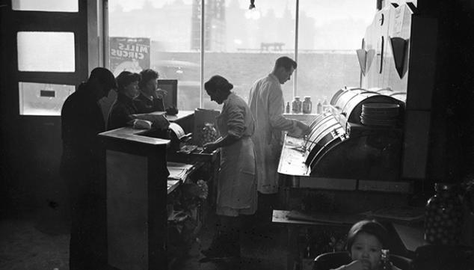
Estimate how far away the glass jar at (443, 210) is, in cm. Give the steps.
Edge pixels: (445, 184), (441, 244)
Real size ≈ 33.9 cm
Size in pixels = √((445 − 441)² + (244 − 184)²) = 60 px
Focal length ≈ 510 px
Distance = focal length × real size / size in pixels = 510 × 33.9 / 60 = 288.1 cm
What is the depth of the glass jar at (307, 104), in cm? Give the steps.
Edge pixels: (307, 96), (307, 113)
Real size ≈ 24.5 cm
Size in pixels = 113 − 96 = 17 px
Distance = focal length × real size / size in pixels = 510 × 24.5 / 17 = 735.0 cm
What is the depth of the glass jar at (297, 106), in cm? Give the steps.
Edge pixels: (296, 96), (296, 113)
Real size ≈ 23.6 cm
Size in pixels = 113 − 96 = 17 px
Distance = focal length × real size / size in pixels = 510 × 23.6 / 17 = 708.0 cm
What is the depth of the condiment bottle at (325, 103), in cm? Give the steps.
Edge pixels: (325, 96), (325, 112)
Real size ≈ 21.9 cm
Size in pixels = 112 − 96 = 16 px
Distance = focal length × real size / size in pixels = 510 × 21.9 / 16 = 698.1 cm
